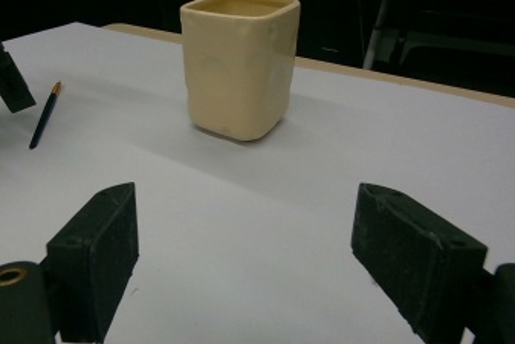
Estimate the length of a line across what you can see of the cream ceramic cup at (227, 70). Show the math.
True span: about 9.6 cm
Edges: (185, 70), (292, 70)
Apparent span = 292 - 185 = 107 px
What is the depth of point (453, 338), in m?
0.07
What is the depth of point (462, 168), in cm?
27.9
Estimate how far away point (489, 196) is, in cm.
25.2
